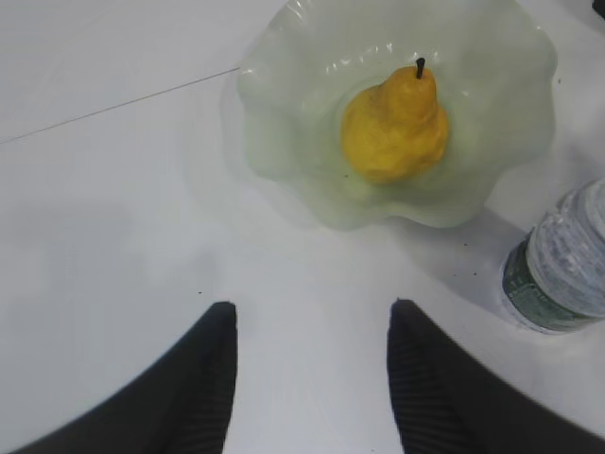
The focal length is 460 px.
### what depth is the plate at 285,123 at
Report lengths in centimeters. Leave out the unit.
36.6

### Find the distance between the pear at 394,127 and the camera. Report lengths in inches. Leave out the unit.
11.8

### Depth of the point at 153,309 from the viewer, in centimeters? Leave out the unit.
35.2

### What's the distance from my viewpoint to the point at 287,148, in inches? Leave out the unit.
14.0

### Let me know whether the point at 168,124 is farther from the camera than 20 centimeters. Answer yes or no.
Yes

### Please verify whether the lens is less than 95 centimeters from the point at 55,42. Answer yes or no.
Yes

